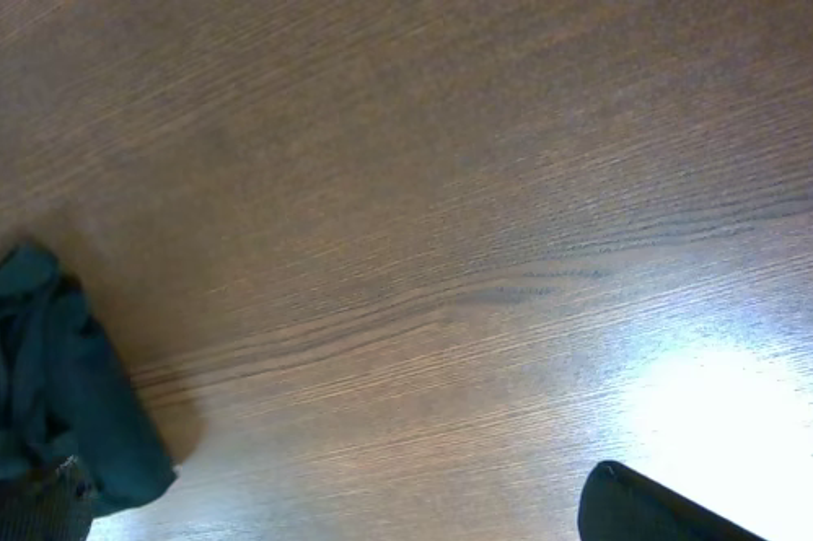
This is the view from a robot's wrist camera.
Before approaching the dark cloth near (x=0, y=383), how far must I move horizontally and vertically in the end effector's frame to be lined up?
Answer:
left: 0.235m; down: 0.140m
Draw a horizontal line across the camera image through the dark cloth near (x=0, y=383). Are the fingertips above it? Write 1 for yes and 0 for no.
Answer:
0
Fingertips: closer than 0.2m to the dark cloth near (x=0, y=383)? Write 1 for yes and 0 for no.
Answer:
0
